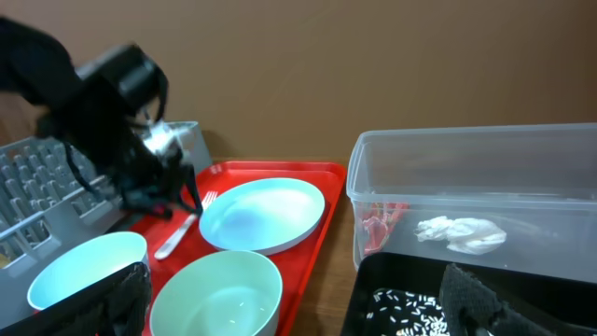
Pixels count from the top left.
**Question:** The gripper tips — how far from the plate at (262, 217)?
A: 0.37m B: 0.69m C: 1.29m
**Answer:** A: 0.37m

**Question:** how much further does the gripper need to advance to be level with the mint green bowl at (218, 299)
A: 0.33m B: 0.16m C: 0.08m D: 0.69m
**Answer:** B: 0.16m

**Question:** From the hand camera, give the mint green bowl at (218, 299)'s vertical offset from the gripper centerline.
A: down 0.19m B: up 0.19m
**Answer:** A: down 0.19m

**Question:** The mint green bowl at (218, 299) sideways from the fingers: how far?
A: right 0.08m B: left 0.08m
**Answer:** B: left 0.08m

